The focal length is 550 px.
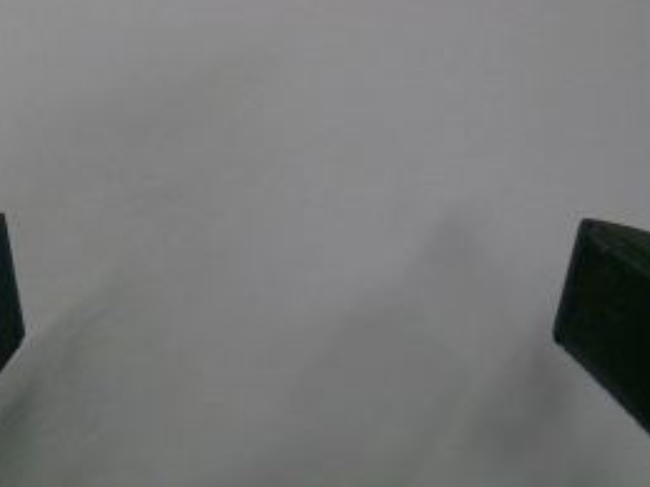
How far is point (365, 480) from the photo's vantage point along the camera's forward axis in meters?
0.105

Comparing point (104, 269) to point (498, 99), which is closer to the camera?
point (104, 269)

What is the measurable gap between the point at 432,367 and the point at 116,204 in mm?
79

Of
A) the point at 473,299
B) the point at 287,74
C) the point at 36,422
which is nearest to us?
the point at 36,422

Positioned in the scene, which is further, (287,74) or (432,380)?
(287,74)

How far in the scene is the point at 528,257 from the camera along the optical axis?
0.135 m

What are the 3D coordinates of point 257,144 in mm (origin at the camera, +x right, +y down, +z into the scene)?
(-17, -25, 135)

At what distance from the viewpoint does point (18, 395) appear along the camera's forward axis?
100 mm

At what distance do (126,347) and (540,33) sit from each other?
146mm

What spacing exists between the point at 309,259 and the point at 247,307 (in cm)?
1.8

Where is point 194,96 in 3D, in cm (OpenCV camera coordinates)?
(-3.4, -3.8, 13.9)

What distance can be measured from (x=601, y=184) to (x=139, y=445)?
0.419 ft

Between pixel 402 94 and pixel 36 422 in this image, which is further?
pixel 402 94

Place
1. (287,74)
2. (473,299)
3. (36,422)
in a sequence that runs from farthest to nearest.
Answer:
(287,74), (473,299), (36,422)

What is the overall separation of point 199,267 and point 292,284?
0.069 feet

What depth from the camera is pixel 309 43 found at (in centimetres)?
15.3

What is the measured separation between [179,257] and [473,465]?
7.4 cm

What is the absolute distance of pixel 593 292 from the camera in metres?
0.072

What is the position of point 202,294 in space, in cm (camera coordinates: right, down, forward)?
(-2.7, 1.1, 11.5)

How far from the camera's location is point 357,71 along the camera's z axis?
0.152 meters

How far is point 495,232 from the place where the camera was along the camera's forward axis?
5.37 inches

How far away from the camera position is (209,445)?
0.102 metres

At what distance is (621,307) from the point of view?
68 millimetres
